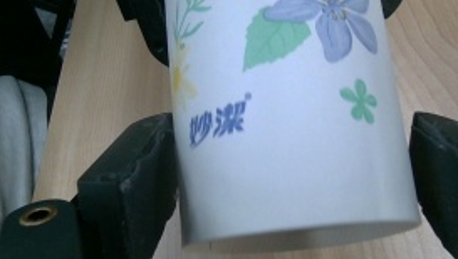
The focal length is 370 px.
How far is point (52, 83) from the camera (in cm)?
35.4
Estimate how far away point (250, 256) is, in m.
0.170
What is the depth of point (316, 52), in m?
0.072
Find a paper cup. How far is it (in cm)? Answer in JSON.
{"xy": [291, 143], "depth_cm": 6.9}
